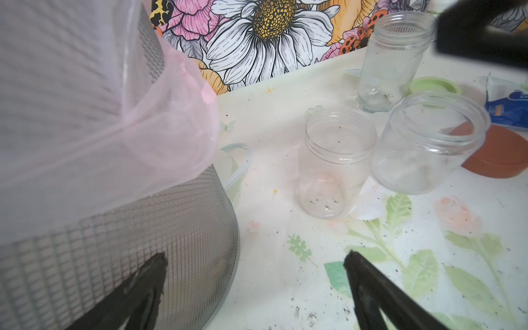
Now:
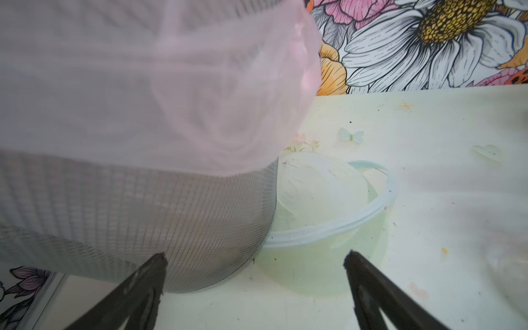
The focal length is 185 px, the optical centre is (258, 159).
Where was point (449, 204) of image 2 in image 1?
[284, 157]
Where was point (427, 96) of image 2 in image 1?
[286, 78]
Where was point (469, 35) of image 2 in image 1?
[292, 27]
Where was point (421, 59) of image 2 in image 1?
[270, 52]
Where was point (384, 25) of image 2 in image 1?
[227, 34]
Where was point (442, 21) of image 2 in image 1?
[267, 22]
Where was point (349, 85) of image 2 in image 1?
[227, 84]
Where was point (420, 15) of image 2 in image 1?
[249, 21]
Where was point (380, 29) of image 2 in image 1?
[226, 37]
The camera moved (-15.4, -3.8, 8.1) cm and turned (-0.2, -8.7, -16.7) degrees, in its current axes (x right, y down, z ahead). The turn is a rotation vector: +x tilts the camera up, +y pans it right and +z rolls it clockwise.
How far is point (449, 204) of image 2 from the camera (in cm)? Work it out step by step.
Match in image 1: (284, 157)
Lens distortion: small
Without the rotation = (284, 157) rotated by (0.2, 8.7, 16.7) degrees = (313, 168)
Shift in x = 313 - 449 = -136 px
Pixels from centre = 313 - 258 = 55 px
Depth = (focal length · move right - pixels from centre · move ahead) / shift = (185 · (-15.4) - 55 · 8.1) / (-136) = (-2849 - 445.5) / (-136) = -3294.5 / (-136) = 24.2 cm
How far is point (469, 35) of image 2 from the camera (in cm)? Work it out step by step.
Match in image 1: (292, 27)
Lens distortion: small, but non-square pixels can throw off triangulation
Estimated depth ≈ 33.5 cm
